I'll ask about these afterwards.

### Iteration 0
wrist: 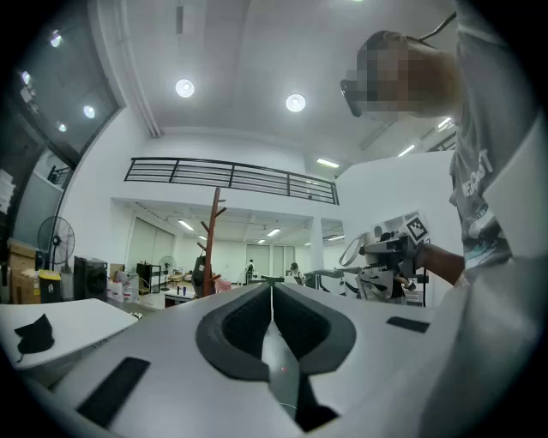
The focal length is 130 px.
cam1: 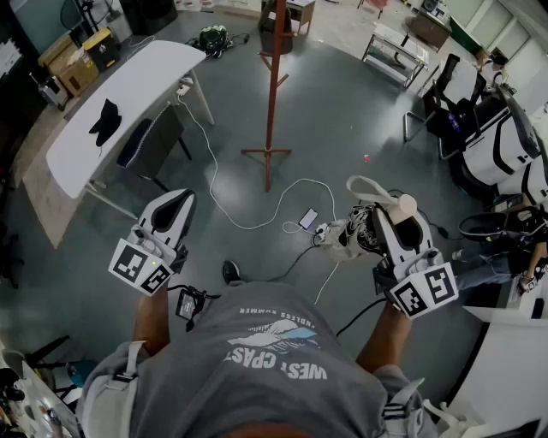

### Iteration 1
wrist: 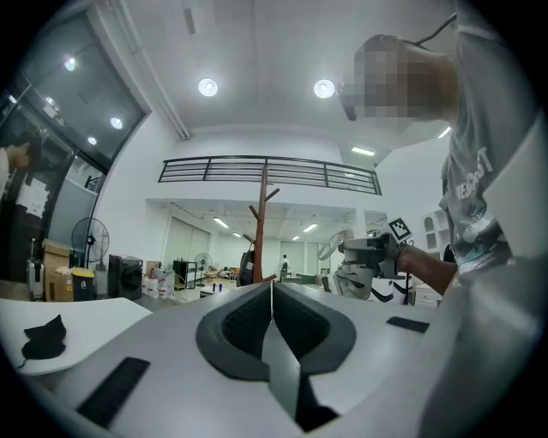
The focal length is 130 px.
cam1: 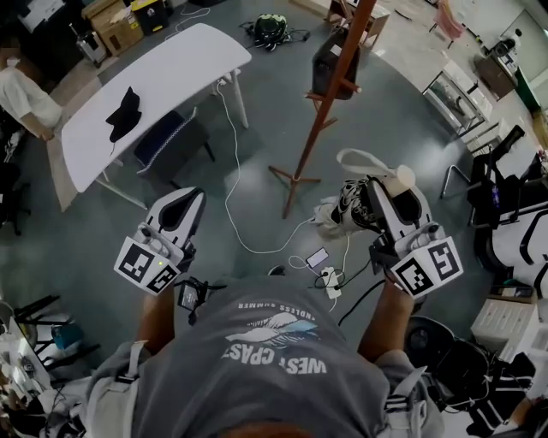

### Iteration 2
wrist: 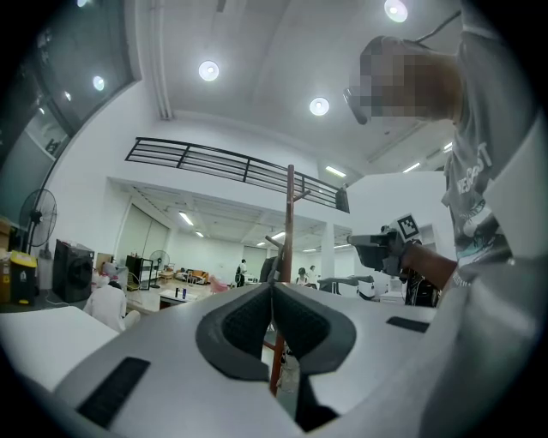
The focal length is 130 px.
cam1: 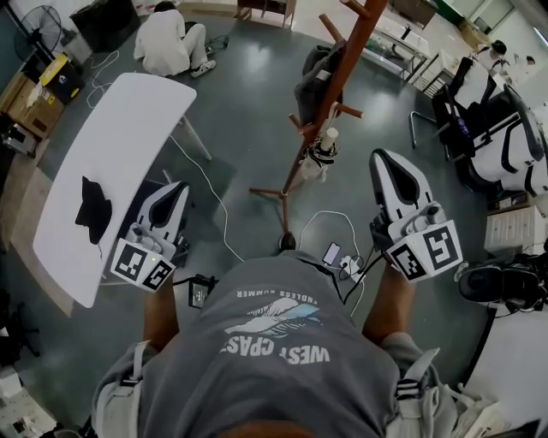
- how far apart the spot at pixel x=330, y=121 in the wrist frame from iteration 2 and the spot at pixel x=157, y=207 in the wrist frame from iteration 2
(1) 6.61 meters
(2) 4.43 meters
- 1
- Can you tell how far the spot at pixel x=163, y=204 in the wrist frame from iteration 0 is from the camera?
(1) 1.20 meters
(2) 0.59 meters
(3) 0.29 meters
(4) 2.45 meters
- 4
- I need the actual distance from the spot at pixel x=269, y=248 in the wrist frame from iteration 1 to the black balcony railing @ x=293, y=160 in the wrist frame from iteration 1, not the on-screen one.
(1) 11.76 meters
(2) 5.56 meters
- 2
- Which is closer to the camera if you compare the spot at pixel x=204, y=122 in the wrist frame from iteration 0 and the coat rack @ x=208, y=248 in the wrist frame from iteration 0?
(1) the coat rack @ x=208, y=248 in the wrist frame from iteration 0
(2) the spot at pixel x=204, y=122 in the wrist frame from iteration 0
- 1
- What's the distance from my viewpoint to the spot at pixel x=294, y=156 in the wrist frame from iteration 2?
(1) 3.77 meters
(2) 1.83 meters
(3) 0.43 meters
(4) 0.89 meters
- 1
